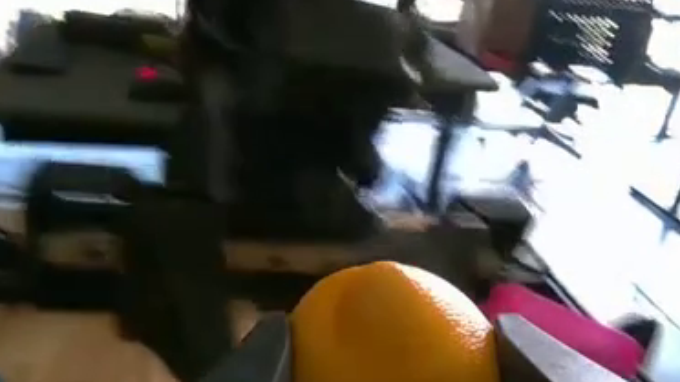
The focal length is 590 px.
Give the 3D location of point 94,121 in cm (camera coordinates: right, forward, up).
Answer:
(-32.9, 81.4, 9.1)

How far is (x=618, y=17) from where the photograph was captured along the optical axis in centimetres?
222.8

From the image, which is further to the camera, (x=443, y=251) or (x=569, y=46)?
(x=569, y=46)

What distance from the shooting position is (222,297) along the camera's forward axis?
17.4 cm

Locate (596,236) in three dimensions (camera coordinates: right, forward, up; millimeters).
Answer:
(1261, 2870, -226)

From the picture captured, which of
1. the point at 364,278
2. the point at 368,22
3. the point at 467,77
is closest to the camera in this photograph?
the point at 364,278

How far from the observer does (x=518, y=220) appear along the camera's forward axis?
228 mm

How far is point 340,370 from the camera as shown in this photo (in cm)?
9.0

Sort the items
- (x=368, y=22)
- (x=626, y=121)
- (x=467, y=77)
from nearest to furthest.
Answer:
(x=368, y=22)
(x=467, y=77)
(x=626, y=121)

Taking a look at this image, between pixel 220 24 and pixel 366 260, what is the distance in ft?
0.351

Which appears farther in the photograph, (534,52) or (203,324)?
(534,52)

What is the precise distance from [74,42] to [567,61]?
5.898 ft

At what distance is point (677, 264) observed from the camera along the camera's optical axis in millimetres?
2707

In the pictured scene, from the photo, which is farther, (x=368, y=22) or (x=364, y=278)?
(x=368, y=22)

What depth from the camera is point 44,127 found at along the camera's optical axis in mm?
810

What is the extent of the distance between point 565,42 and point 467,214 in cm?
223.8

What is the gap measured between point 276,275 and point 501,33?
2.221 m

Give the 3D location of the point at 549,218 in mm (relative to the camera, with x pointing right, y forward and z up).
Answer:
(1059, 2974, -141)

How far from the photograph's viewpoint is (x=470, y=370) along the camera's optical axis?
9.0 cm

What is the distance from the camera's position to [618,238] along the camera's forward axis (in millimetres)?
2877

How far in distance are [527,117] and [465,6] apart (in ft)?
4.992

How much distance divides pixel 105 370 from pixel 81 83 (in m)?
0.575

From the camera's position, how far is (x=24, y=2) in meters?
2.891
